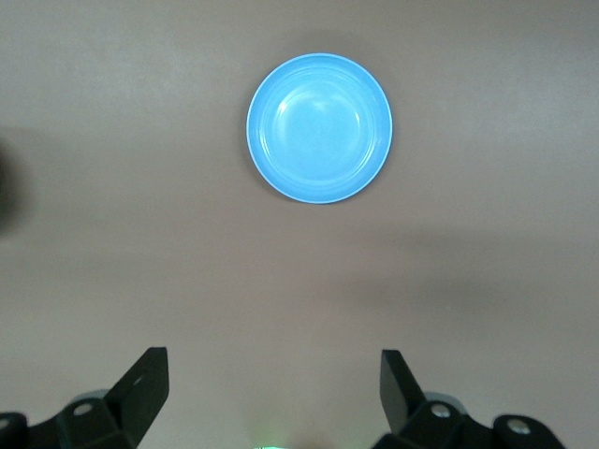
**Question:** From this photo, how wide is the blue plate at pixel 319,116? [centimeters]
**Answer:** 19.9 centimeters

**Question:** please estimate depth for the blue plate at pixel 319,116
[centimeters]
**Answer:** 50.6 centimeters

